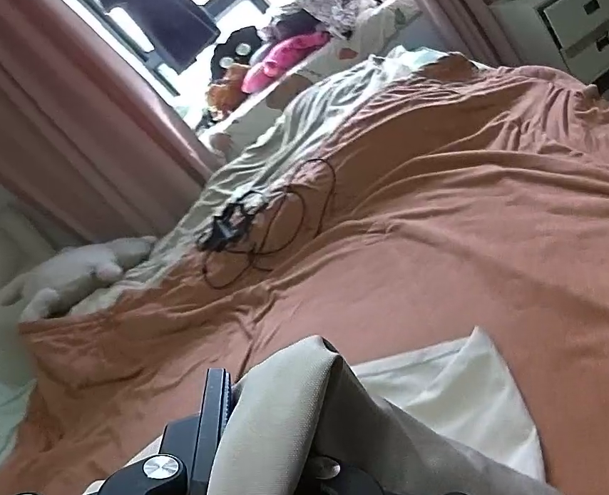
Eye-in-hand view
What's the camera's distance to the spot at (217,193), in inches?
60.6 inches
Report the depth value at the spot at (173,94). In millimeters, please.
2554 millimeters
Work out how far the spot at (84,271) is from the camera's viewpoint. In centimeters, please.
142.0 centimeters
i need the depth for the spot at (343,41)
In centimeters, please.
169.5 centimeters
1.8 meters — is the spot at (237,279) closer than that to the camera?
yes
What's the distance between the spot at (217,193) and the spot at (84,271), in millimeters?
547 millimeters
